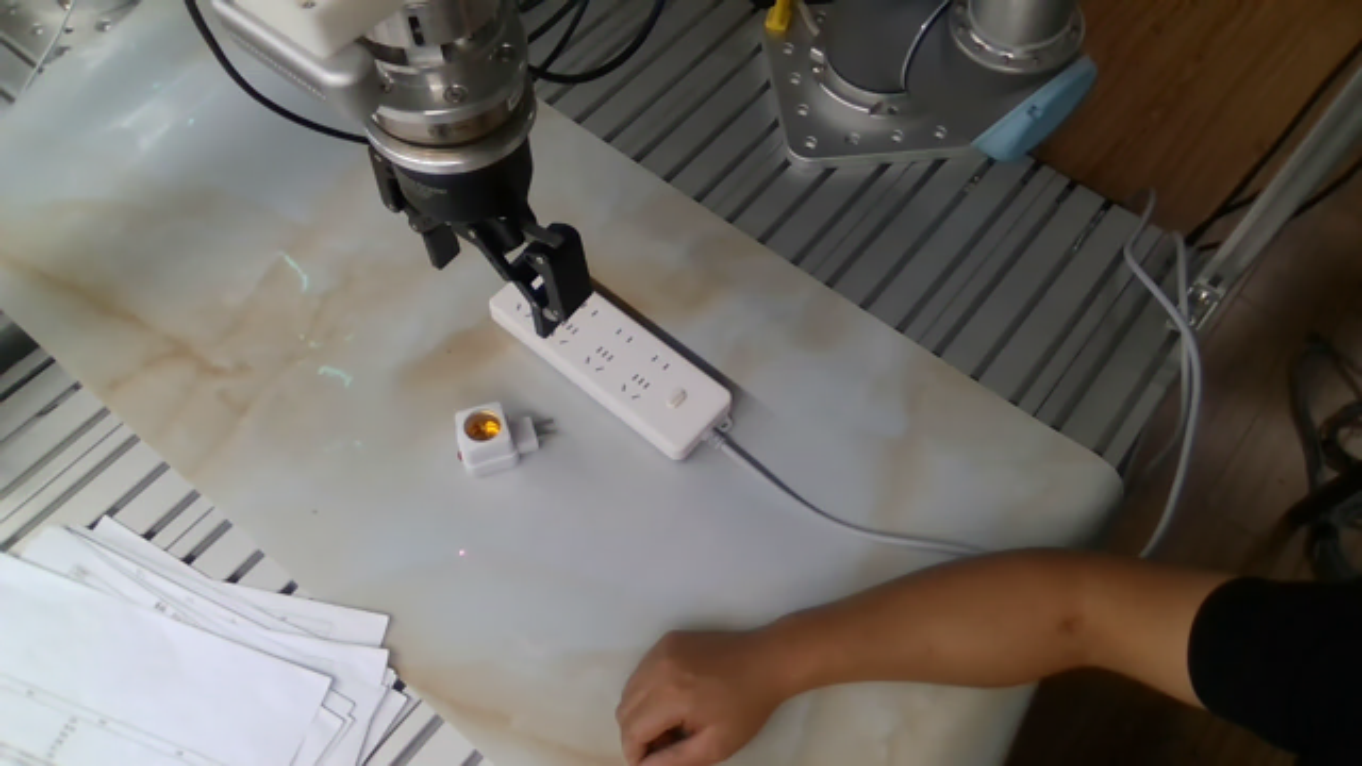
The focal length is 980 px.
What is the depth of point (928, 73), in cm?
90.4
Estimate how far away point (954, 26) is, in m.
0.85
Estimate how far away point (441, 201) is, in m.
0.52
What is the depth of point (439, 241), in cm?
64.1
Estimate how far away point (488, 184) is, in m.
0.52
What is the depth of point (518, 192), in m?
0.54
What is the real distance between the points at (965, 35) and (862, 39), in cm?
12.8
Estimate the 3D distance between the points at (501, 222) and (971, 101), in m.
0.52
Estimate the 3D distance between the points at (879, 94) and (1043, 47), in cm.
20.6
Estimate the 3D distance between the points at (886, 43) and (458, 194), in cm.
55.9
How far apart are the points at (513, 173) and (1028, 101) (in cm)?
52.4
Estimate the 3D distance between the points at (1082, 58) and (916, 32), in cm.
14.6
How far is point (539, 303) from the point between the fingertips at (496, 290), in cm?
7.2
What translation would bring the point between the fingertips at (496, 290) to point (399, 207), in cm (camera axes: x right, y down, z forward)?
-5.6, -4.9, -3.0
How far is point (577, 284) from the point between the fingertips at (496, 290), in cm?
8.8
